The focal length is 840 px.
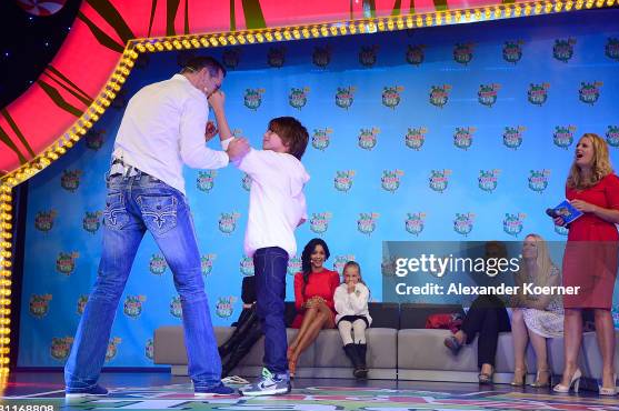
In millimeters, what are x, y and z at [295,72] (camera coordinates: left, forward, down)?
(142, 8228, -1305)

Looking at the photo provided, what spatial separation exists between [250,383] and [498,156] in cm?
343

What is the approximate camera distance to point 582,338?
5642mm

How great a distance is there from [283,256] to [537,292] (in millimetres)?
2340

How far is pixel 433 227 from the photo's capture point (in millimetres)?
7830

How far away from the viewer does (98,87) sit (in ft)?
23.3

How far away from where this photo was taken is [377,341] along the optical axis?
21.6ft

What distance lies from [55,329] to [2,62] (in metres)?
2.71

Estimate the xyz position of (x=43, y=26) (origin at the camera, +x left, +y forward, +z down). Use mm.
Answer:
(2245, 7103, -1517)

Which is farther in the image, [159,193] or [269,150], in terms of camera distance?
[269,150]

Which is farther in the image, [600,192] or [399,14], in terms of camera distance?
[399,14]

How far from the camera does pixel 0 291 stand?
700cm

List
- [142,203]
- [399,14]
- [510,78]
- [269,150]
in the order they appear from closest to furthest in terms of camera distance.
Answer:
[142,203] < [269,150] < [399,14] < [510,78]

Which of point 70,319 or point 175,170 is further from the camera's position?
point 70,319

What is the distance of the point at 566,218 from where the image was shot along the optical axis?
5.25m

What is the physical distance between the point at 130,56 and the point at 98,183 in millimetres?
1692

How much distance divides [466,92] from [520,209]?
1.21 m

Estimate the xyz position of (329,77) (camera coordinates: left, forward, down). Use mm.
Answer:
(-195, 8153, -1251)

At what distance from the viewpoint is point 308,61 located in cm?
820

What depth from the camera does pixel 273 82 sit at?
8.25 m

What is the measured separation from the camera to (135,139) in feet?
12.5

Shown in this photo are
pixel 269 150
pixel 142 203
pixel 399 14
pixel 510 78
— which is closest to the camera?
pixel 142 203

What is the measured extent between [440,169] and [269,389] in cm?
415
